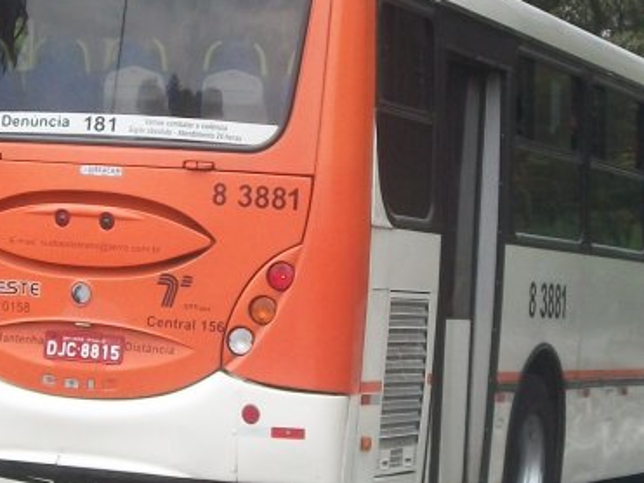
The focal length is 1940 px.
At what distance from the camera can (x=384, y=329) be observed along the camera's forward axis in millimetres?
9125

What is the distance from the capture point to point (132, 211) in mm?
8857

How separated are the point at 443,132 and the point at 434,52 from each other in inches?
16.4

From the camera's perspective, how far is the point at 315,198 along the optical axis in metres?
8.72

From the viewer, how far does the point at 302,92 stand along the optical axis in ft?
28.9

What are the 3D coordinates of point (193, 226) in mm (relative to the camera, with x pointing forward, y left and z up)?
(8801, 584, 67)

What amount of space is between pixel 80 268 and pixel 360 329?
51.6 inches

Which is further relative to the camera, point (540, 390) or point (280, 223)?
point (540, 390)

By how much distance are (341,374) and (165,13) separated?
74.7 inches

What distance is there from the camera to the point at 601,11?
26.8 metres

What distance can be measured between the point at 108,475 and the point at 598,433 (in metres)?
4.74

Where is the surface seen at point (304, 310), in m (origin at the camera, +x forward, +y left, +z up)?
(8.63, 0.08, -0.31)

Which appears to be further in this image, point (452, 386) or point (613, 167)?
point (613, 167)

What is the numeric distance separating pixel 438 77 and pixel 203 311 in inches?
77.3

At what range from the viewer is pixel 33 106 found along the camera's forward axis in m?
9.15

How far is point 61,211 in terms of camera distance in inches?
352

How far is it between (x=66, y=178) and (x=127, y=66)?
1.96 feet

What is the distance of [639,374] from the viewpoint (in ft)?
44.2

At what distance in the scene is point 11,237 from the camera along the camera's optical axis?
355 inches

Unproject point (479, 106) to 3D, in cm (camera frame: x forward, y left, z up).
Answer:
(1058, -87, 74)

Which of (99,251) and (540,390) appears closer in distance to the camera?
(99,251)
